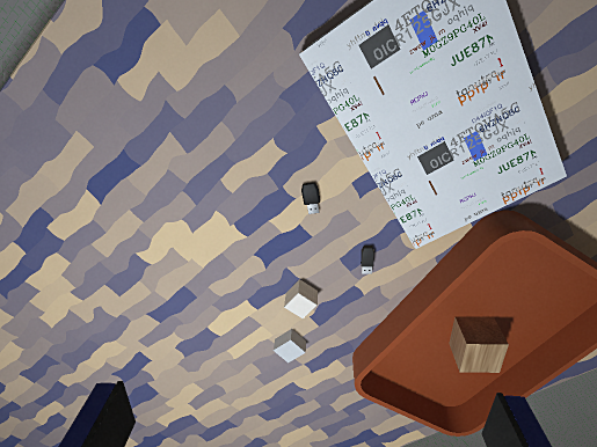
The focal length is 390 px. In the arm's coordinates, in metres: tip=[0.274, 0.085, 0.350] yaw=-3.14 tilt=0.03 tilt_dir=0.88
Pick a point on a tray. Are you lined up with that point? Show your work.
Tray: pixel (507, 291)
Where the gripper would land: (319, 126)
Gap right in the image ≈ 0.233 m
Gap up in the image ≈ -0.192 m
Image right, in the arm's axes = (cos(yaw), sin(yaw)) = (cos(-3.14), sin(-3.14)) = (-1.000, -0.002)
Image up, in the arm's axes = (-sin(yaw), cos(yaw)) = (0.002, -1.000)
Move = gap right × image right + gap up × image up = 0.233 × (-1.000, -0.002) + (-0.192) × (0.002, -1.000) = (-0.233, 0.192) m
Target = tip + move = (0.274, 0.085) + (-0.233, 0.192) = (0.041, 0.277) m
Distance to move = √((-0.233)² + 0.192²) = 0.302 m
Lined up (within 0.02 m)? 0.302 ≥ 0.02, so no
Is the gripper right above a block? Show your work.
Block: pixel (300, 299)
Where the gripper would land: (319, 126)
Gap right in the image ≈ -0.016 m
Gap up in the image ≈ -0.196 m
Image right, in the arm's axes = (cos(yaw), sin(yaw)) = (cos(-3.14), sin(-3.14)) = (-1.000, -0.002)
Image up, in the arm's axes = (-sin(yaw), cos(yaw)) = (0.002, -1.000)
Move = gap right × image right + gap up × image up = -0.016 × (-1.000, -0.002) + (-0.196) × (0.002, -1.000) = (0.016, 0.196) m
Target = tip + move = (0.274, 0.085) + (0.016, 0.196) = (0.290, 0.281) m
Distance to move = √(0.016² + 0.196²) = 0.197 m
Lined up (within 0.02 m)? 0.197 ≥ 0.02, so no
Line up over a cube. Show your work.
Cube: pixel (478, 344)
Where the gripper would land: (319, 126)
Gap right in the image ≈ 0.193 m
Gap up in the image ≈ -0.235 m
Image right, in the arm's axes = (cos(yaw), sin(yaw)) = (cos(-3.14), sin(-3.14)) = (-1.000, -0.002)
Image up, in the arm's axes = (-sin(yaw), cos(yaw)) = (0.002, -1.000)
Move = gap right × image right + gap up × image up = 0.193 × (-1.000, -0.002) + (-0.235) × (0.002, -1.000) = (-0.193, 0.235) m
Target = tip + move = (0.274, 0.085) + (-0.193, 0.235) = (0.081, 0.320) m
Distance to move = √((-0.193)² + 0.235²) = 0.304 m
Lined up before moving (within 0.02 m)? 0.304 ≥ 0.02, so no
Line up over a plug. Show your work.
Plug: pixel (311, 197)
Where the gripper would land: (319, 126)
Gap right in the image ≈ -0.006 m
Gap up in the image ≈ -0.073 m
Image right, in the arm's axes = (cos(yaw), sin(yaw)) = (cos(-3.14), sin(-3.14)) = (-1.000, -0.002)
Image up, in the arm's axes = (-sin(yaw), cos(yaw)) = (0.002, -1.000)
Move = gap right × image right + gap up × image up = -0.006 × (-1.000, -0.002) + (-0.073) × (0.002, -1.000) = (0.006, 0.073) m
Target = tip + move = (0.274, 0.085) + (0.006, 0.073) = (0.280, 0.158) m
Distance to move = √(0.006² + 0.073²) = 0.073 m
Lined up before moving (within 0.02 m)? 0.073 ≥ 0.02, so no
